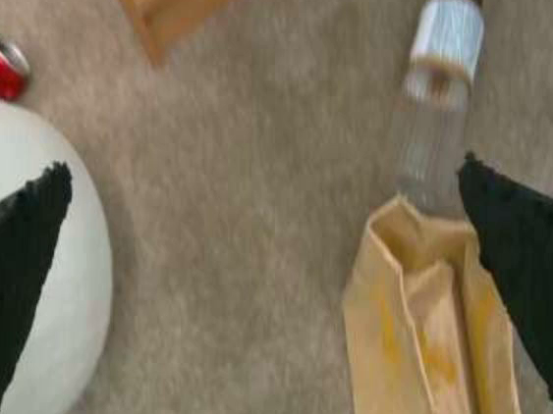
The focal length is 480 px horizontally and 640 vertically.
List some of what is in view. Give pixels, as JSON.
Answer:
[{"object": "clear plastic bottle", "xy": [434, 94]}]

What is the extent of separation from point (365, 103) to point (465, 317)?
0.548 feet

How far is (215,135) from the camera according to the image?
0.47m

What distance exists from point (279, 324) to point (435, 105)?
20.0 cm

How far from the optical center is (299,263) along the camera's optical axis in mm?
420

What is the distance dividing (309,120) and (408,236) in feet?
0.46

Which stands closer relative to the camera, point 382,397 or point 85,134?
point 382,397

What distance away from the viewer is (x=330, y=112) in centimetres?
45.7

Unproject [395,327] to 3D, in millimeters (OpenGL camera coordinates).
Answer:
(81, -63, -344)

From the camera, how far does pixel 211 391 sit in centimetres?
39.9

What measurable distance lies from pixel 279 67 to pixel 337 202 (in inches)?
4.92

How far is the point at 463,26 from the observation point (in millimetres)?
412

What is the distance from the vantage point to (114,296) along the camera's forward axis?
43.5cm

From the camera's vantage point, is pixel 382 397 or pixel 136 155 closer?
pixel 382 397

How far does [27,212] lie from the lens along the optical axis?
99 millimetres

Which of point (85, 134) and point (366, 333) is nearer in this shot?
point (366, 333)

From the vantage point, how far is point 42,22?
0.55 metres

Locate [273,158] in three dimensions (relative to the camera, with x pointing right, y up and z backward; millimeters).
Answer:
(-4, 35, -452)
